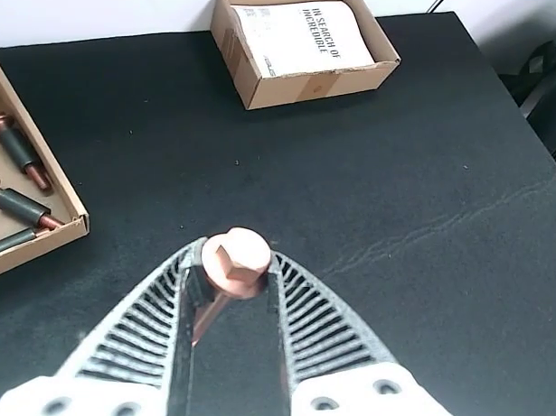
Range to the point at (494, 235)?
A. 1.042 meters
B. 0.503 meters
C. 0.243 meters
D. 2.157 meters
B
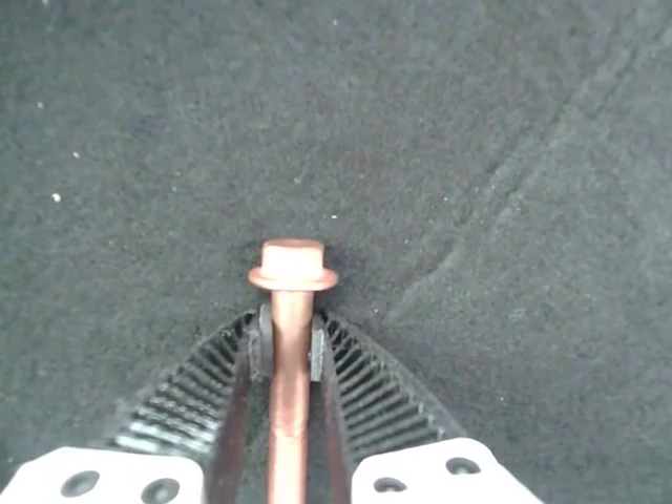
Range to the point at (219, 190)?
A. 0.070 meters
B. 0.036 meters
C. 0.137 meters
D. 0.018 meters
C
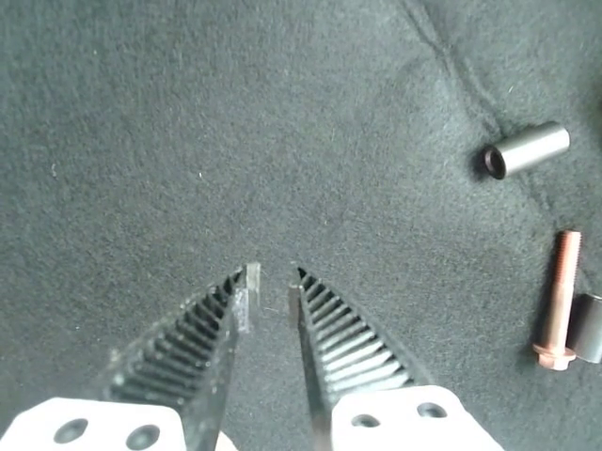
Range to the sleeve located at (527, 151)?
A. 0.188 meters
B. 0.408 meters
A
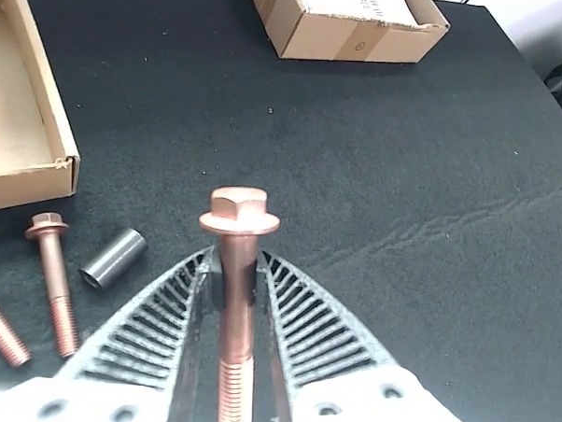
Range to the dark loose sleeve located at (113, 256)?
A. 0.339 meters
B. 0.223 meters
B
